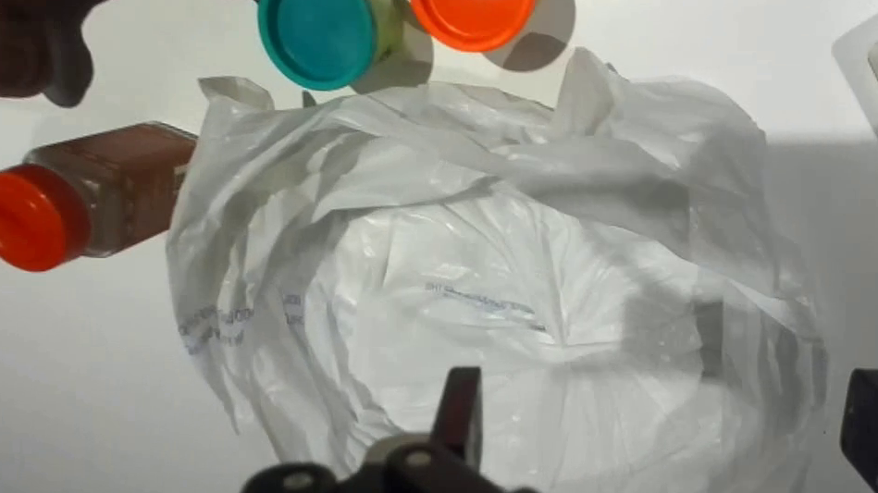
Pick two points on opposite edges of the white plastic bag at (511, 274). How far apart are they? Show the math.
Physical size ≈ 31.5 cm
Edges: (178, 200), (820, 343)
Size in the image = √((820 - 178)² + (343 - 200)²) = 658 px
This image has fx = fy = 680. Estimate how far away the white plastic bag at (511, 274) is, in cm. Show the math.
Distance = focal length · physical size / size in the image = 680 · 31.5 / 658 = 32.6 cm
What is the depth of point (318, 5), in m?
0.283
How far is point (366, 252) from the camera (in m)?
0.379
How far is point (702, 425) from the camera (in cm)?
38.1
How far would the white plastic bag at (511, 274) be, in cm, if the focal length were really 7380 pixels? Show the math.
Distance = focal length · physical size / size in the image = 7380 · 31.5 / 658 = 353.3 cm
